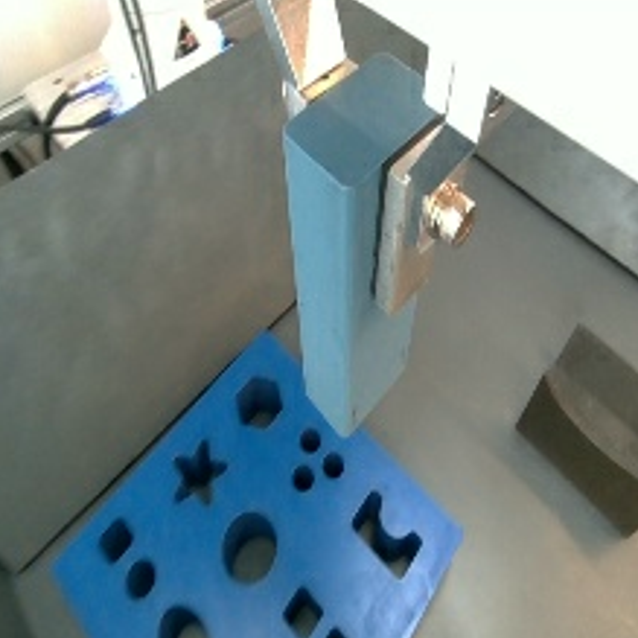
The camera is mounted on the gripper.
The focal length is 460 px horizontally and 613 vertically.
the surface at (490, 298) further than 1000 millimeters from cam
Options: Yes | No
No
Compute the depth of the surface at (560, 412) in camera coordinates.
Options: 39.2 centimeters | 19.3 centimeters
39.2 centimeters
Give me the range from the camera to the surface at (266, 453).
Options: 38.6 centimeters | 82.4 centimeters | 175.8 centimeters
38.6 centimeters
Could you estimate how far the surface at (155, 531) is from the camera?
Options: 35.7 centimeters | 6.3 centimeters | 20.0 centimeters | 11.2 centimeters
35.7 centimeters
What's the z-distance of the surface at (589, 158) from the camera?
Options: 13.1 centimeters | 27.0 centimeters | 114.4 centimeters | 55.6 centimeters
55.6 centimeters
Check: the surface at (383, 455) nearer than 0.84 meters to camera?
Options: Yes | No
Yes
